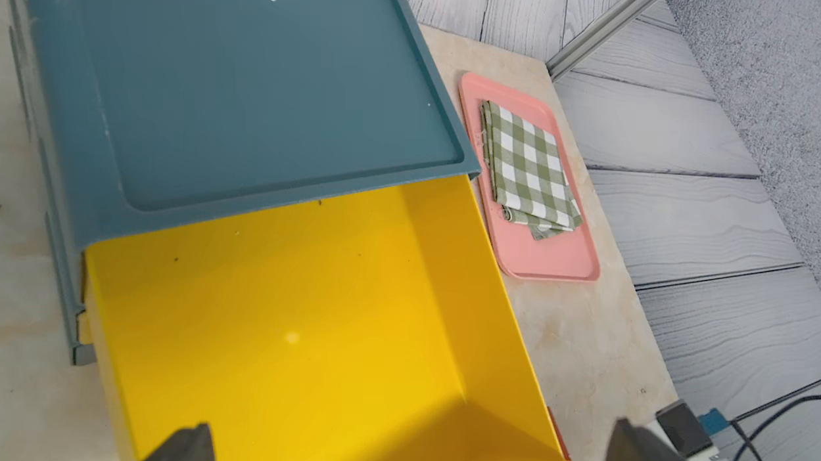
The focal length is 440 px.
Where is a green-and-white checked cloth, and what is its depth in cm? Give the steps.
Location: (522, 149)
Edge pixels: (506, 109), (547, 237)
Span in pixels = sqrt((547 - 506)**2 + (237 - 109)**2) = 134 px
Physical span ~ 18.7 cm
Depth = focal length * physical span / span in pixels = 440 * 18.7 / 134 = 61.4 cm
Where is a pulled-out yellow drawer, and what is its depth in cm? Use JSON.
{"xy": [315, 327], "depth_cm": 23.3}
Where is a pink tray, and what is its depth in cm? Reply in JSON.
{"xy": [552, 259], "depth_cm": 62.1}
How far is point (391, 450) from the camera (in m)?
0.24
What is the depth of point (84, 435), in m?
0.28
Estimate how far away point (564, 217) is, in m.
0.66
